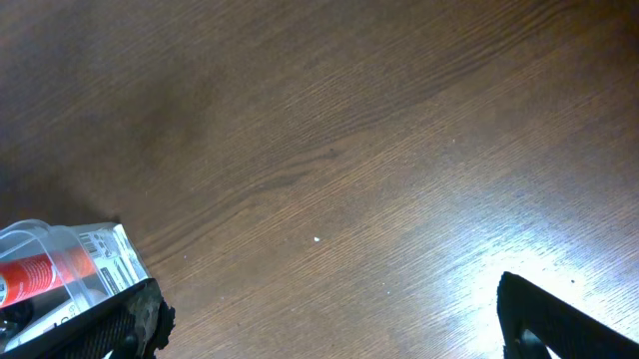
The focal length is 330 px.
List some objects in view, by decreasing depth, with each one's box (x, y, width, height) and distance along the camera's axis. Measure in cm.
- clear plastic container: [0, 219, 149, 131], 22.8 cm
- red tube: [0, 246, 95, 62], 21.1 cm

